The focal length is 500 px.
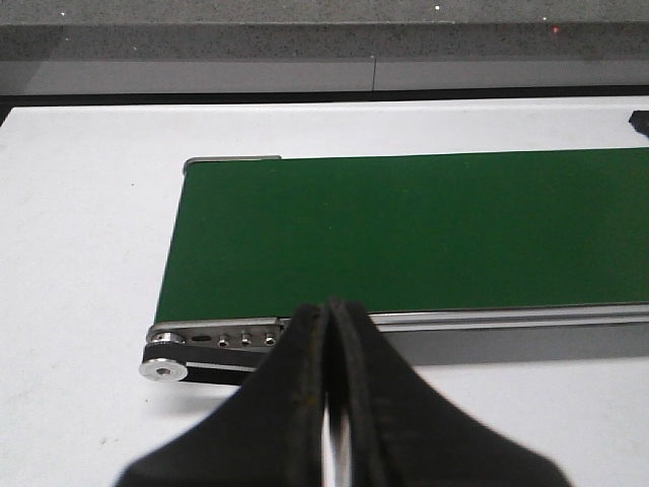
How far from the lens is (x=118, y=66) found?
543 millimetres

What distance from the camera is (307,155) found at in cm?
52.0

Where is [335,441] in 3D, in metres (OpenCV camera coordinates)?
(0.005, 0.101, 0.232)

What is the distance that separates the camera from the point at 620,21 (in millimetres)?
521

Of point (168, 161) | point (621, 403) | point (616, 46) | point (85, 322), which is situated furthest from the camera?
point (616, 46)

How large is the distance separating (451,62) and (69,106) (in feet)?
1.419

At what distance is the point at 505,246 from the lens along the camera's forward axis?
1.151ft

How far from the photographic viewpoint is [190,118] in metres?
0.560

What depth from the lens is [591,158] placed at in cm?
41.5

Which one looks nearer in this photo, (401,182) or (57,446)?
(57,446)

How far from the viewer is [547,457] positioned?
323 millimetres

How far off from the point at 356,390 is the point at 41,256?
16.92 inches

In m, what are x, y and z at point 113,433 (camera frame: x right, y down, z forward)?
(-0.139, 0.138, 0.331)

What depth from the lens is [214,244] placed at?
35.2cm

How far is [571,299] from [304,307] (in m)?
0.268

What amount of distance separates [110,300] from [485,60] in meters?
0.450

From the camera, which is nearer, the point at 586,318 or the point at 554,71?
the point at 586,318
